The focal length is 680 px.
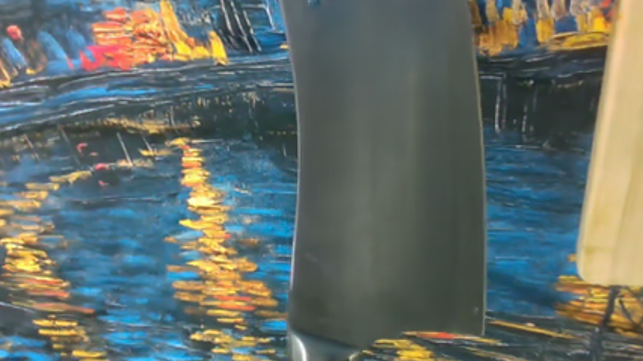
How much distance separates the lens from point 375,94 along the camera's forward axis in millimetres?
346

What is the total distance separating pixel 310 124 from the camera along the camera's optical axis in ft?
1.197

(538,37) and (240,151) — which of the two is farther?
(240,151)

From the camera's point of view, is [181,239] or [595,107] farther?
[181,239]

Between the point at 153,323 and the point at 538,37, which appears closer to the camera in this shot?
the point at 538,37

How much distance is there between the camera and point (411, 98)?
34.6cm

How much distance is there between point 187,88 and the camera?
381mm

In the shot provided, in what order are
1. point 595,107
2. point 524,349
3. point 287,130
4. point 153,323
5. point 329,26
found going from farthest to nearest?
1. point 153,323
2. point 524,349
3. point 287,130
4. point 595,107
5. point 329,26

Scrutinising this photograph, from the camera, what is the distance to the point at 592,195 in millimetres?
374

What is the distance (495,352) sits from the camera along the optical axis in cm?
48.4

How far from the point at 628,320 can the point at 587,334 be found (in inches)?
1.10

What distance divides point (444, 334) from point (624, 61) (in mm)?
232

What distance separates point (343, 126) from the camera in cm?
35.8

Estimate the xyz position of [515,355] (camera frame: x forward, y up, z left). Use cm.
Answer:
(48.3, -12.5, -13.8)

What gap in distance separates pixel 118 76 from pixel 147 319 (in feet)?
0.689

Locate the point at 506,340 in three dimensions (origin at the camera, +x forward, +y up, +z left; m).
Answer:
(0.475, -0.112, -0.130)

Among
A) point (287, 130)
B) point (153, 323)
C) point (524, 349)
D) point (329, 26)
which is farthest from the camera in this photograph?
point (153, 323)

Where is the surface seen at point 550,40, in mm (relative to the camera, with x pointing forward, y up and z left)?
(333, 68, -111)

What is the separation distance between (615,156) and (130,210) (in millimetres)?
293

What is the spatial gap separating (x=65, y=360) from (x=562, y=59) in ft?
1.456

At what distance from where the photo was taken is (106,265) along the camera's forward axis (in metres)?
0.480

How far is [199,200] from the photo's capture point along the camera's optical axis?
1.416 feet

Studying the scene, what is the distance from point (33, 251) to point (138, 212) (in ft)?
0.304
